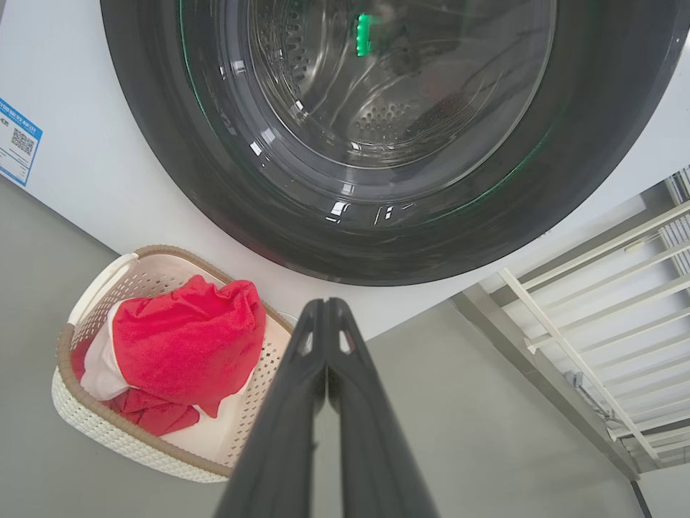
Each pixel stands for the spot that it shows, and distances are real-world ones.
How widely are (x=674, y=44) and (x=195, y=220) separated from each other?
52.8 centimetres

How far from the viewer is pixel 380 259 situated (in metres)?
0.46

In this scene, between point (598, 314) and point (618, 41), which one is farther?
point (598, 314)

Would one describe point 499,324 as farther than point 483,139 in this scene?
Yes

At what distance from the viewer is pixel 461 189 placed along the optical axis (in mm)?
423

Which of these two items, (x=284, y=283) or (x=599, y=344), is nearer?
(x=284, y=283)

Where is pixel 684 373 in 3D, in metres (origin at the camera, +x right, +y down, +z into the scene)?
(1.659, 0.556, 1.692)

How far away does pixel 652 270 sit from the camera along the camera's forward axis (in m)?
1.54

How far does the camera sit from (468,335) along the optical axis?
1.69 m

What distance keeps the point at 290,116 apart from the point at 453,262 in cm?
26.7

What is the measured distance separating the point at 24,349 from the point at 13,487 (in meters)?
0.16

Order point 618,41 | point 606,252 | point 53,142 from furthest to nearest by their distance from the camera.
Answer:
point 606,252 → point 53,142 → point 618,41

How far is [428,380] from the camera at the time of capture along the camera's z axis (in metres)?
1.20

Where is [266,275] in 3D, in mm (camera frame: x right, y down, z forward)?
(-120, 26, 523)

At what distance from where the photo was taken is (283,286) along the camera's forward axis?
0.53 metres

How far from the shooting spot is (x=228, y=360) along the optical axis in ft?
1.40

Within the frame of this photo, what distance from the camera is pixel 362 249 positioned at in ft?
1.50

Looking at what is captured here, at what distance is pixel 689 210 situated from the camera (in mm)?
1380

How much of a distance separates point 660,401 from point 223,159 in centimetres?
237.4

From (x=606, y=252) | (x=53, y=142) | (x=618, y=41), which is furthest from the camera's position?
(x=606, y=252)

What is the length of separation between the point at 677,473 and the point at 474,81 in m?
2.44

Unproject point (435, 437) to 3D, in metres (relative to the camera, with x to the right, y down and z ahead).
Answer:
(0.280, 0.549, 1.062)

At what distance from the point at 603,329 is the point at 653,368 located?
1.023 feet
